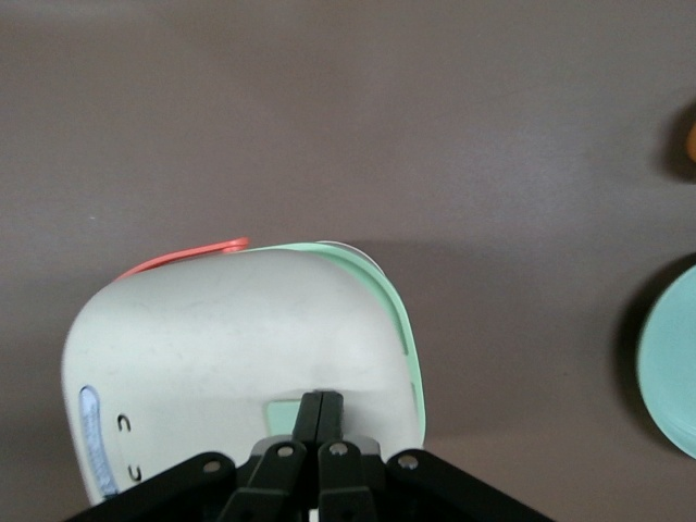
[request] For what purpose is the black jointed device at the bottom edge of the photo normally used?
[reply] Grasping and holding objects
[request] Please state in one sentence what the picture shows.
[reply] The picture shows a rounded white object with mint-green and red trim on a brownish-grey surface, with a black robotic gripper in front of it and a pale turquoise round object at the right edge.
[request] Quick one: depth of the cooker seen at [218, 349]?
[reply] 0.168 metres.
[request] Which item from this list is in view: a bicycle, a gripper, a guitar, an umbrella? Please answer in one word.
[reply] Gripper
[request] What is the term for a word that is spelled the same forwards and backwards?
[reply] Such a word is called a palindrome.
[request] is the spot at [532, 406] closer than 0.7 metres to the camera
[reply] Yep.
[request] what's the real distance the spot at [591, 122] to the cooker seen at [218, 349]
[reply] 0.368 metres.
